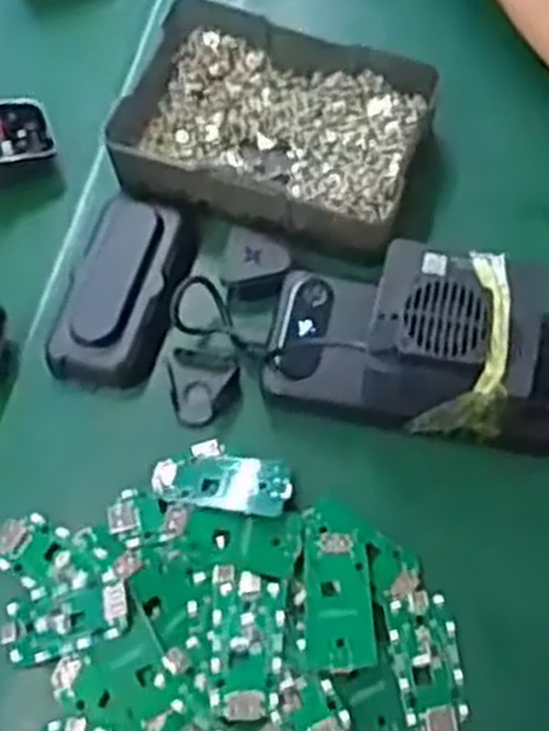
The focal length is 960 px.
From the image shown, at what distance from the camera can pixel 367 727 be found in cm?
42.2

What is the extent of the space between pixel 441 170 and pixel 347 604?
0.870ft

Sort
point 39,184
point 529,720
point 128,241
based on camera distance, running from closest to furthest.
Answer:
point 529,720 → point 128,241 → point 39,184

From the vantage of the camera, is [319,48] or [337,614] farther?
[319,48]

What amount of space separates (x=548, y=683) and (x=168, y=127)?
36.0 centimetres

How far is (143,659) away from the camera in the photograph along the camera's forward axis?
0.434m

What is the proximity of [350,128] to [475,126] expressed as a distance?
80mm

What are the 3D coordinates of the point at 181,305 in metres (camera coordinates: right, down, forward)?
(-0.047, -0.032, 0.518)

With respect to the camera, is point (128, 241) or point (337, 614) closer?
point (337, 614)

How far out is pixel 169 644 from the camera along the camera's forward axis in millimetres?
433

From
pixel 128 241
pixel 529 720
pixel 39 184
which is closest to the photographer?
pixel 529 720

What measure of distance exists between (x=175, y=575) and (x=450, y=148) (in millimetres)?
295

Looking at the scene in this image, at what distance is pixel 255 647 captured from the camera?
0.429 meters

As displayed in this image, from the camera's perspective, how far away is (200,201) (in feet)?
1.778

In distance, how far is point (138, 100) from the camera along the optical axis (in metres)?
0.548

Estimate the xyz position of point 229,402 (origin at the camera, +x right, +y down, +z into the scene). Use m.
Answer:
(-0.022, 0.019, 0.504)

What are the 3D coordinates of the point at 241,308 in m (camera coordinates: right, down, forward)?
(-0.017, -0.031, 0.526)

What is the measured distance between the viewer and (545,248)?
0.536 meters

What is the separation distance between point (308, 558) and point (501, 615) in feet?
0.318

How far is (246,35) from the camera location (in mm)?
577

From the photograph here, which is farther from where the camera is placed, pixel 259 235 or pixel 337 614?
pixel 259 235

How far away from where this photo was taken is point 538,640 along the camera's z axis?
445 millimetres

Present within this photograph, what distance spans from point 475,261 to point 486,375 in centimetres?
6.1
